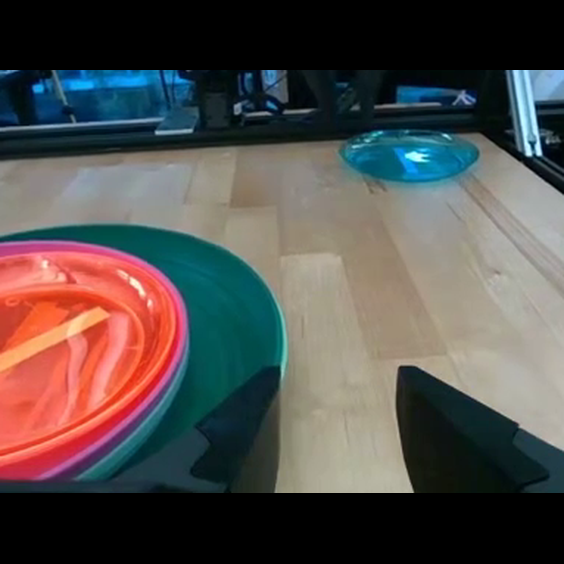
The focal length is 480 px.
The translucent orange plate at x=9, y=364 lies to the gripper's left.
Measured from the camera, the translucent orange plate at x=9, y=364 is 0.226 m away.
